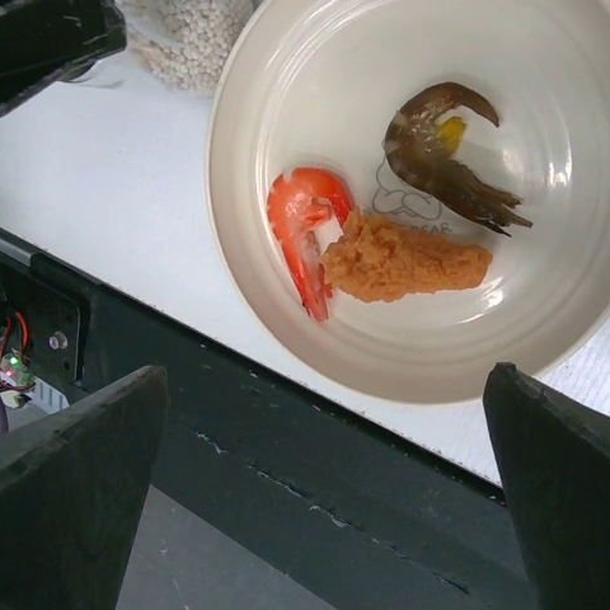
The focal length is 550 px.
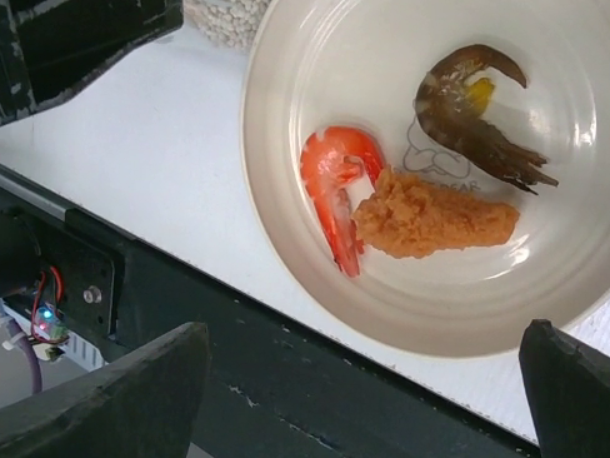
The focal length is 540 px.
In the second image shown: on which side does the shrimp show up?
right
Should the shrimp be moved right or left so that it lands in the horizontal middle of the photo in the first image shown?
left
